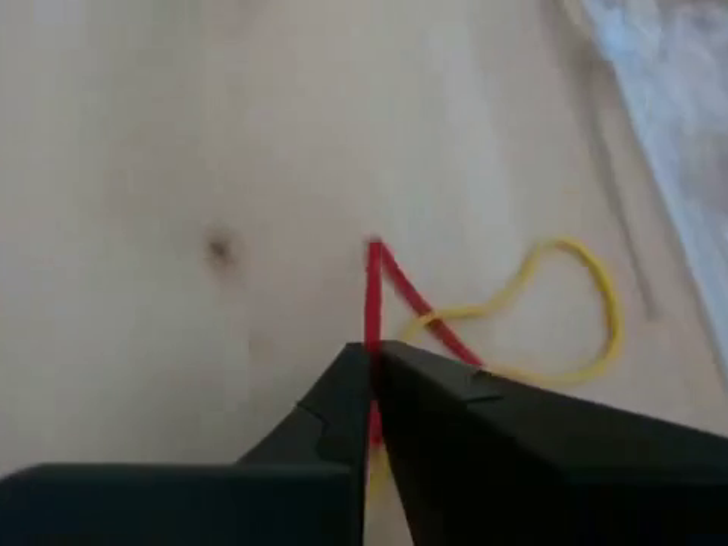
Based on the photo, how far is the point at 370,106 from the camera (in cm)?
15.3

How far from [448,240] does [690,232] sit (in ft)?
0.334

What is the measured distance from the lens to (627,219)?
0.585ft

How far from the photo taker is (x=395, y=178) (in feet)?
0.487

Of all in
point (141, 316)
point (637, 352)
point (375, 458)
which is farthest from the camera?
point (637, 352)

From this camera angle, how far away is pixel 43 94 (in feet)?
0.386

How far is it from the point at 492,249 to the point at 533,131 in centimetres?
5.0

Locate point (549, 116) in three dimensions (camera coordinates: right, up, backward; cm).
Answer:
(6.5, 5.6, -18.0)

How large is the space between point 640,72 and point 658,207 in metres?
0.060

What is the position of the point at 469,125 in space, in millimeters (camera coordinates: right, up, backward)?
(34, 49, -165)

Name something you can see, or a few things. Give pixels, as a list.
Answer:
- yellow rubber band (564,310)

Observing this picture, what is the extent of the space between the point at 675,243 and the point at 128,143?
0.603ft

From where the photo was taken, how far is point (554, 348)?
152 mm

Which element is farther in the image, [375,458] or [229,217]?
[229,217]

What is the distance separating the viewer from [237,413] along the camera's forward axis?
113 millimetres

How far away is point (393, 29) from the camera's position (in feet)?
0.544

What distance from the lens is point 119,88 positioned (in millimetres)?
125

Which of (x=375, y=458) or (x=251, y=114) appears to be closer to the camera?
(x=375, y=458)
